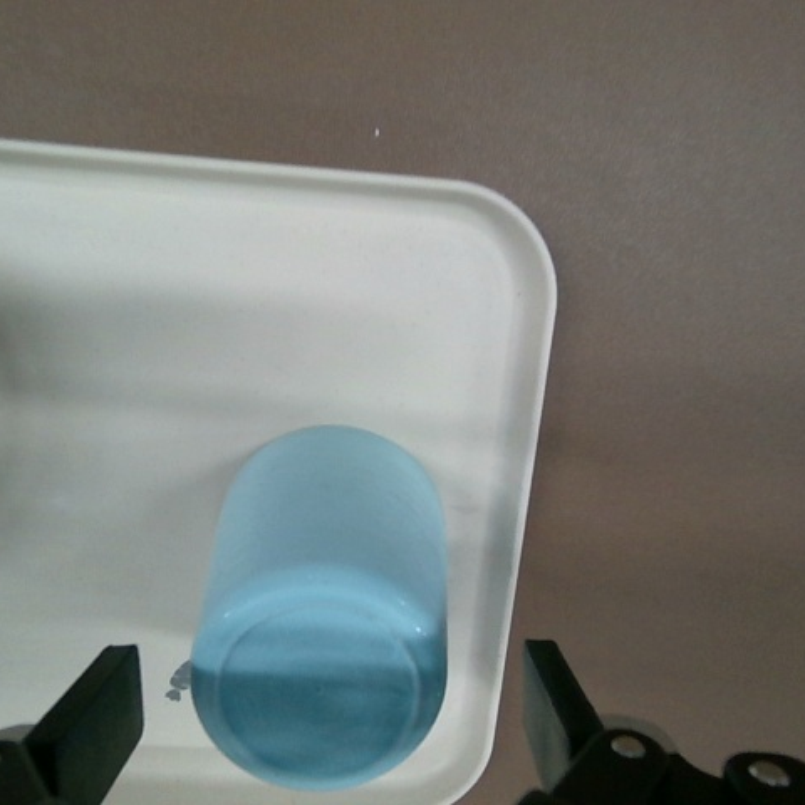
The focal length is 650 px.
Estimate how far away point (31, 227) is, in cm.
19.0
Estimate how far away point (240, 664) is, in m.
0.129
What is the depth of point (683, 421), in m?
0.215
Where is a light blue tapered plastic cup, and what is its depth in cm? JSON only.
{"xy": [324, 629], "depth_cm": 12.9}
